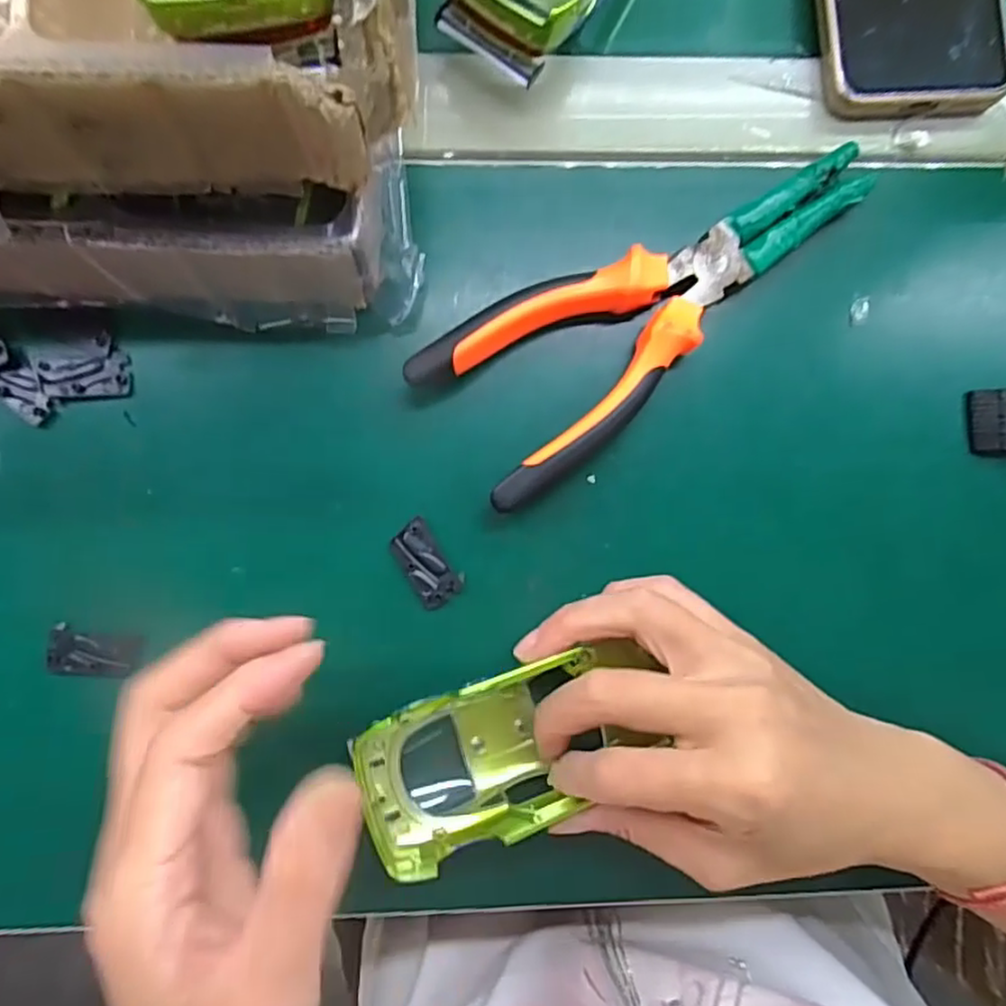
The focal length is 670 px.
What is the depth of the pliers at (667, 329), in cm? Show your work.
Edges: (853, 143), (496, 509)
True size across the line of sight: about 19.9 cm
Size in pixels = sqrt((853 - 496)^2 + (509 - 143)^2) = 511 px
Distance from the camera = focal length * true size / size in pixels = 670 * 19.9 / 511 = 26.1 cm
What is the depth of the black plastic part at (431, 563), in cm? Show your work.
Edges: (401, 528), (449, 601)
True size across the line of sight: about 3.4 cm
Size in pixels = sqrt((449 - 401)^2 + (601 - 528)^2) = 87 px
Distance from the camera = focal length * true size / size in pixels = 670 * 3.4 / 87 = 26.2 cm
